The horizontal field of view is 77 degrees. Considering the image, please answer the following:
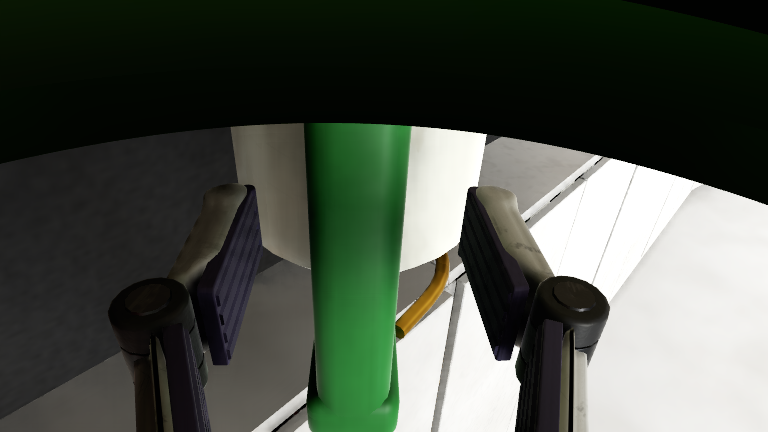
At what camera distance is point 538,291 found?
103 mm

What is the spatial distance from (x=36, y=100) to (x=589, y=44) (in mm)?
25

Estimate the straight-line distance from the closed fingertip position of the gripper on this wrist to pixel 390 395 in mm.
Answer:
78

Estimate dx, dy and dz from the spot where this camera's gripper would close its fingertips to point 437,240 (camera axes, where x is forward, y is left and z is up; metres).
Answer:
(0.080, -0.030, -0.003)

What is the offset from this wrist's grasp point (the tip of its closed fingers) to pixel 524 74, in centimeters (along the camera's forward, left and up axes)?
(-11.7, -1.1, 1.3)

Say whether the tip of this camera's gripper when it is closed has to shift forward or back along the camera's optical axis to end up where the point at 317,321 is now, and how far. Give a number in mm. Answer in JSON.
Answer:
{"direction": "forward", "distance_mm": 23}

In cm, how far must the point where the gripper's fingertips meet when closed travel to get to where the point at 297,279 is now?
60.7

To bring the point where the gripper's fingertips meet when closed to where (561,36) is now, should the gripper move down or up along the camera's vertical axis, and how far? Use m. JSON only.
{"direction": "up", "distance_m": 0.017}

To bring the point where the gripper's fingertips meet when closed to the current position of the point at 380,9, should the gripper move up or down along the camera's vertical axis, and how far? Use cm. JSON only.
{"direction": "up", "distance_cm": 1.9}

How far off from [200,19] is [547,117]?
0.017m

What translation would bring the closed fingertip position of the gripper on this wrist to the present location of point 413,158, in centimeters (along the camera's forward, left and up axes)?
(4.8, -1.7, 2.9)

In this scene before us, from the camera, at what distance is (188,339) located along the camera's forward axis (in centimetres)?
9.2

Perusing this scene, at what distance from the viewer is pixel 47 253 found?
1.128 ft

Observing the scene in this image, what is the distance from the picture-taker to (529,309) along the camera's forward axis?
0.374 feet

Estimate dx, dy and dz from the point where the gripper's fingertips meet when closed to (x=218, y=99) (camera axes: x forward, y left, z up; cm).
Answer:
(-11.5, 0.1, 1.2)

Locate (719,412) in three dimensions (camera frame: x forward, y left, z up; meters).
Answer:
(1.910, -1.314, -0.770)

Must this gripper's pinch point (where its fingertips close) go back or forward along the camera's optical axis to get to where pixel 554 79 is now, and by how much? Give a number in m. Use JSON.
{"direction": "back", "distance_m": 0.117}

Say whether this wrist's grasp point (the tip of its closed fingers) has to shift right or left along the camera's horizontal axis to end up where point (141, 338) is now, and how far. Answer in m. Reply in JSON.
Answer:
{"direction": "left", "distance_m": 0.040}

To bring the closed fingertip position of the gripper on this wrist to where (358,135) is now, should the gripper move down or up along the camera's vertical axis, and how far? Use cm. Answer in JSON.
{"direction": "up", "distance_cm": 2.7}
